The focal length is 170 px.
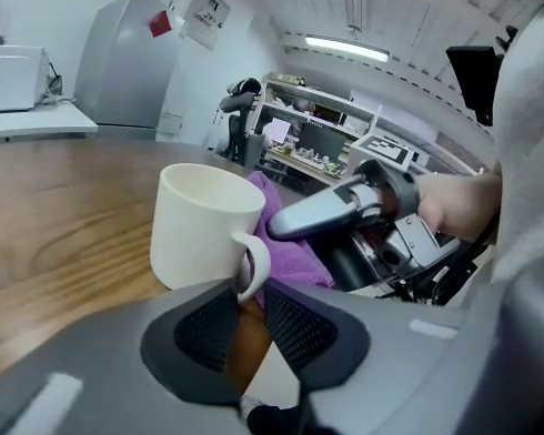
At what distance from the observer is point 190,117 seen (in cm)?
155.9

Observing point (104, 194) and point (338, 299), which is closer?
point (338, 299)

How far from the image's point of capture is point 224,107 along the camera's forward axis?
1.121 m

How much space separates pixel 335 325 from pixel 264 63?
133.27 inches

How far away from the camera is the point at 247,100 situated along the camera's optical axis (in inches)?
43.09

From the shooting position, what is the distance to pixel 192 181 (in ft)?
0.453

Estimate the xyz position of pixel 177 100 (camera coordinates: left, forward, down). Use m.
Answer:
(0.944, 1.279, -1.187)

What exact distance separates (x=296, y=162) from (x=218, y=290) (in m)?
1.918

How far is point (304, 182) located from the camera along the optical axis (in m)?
2.955

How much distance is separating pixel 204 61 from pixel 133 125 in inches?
46.21

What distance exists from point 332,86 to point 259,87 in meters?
2.616

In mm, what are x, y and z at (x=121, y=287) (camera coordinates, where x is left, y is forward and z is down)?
(119, 101, 62)

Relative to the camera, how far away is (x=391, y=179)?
142 mm

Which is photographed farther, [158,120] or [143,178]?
[158,120]

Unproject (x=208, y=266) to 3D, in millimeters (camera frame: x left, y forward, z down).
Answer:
(46, 116, 37)

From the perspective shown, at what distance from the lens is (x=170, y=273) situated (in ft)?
0.373

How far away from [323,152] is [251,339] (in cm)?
247.7

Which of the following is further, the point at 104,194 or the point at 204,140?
the point at 204,140

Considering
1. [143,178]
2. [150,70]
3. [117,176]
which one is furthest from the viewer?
[150,70]

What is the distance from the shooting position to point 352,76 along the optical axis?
2.434 m

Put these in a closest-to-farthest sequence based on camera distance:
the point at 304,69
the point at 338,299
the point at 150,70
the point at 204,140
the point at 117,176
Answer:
1. the point at 338,299
2. the point at 117,176
3. the point at 150,70
4. the point at 204,140
5. the point at 304,69

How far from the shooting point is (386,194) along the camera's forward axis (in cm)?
15.0

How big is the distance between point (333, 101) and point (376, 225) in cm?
301.8
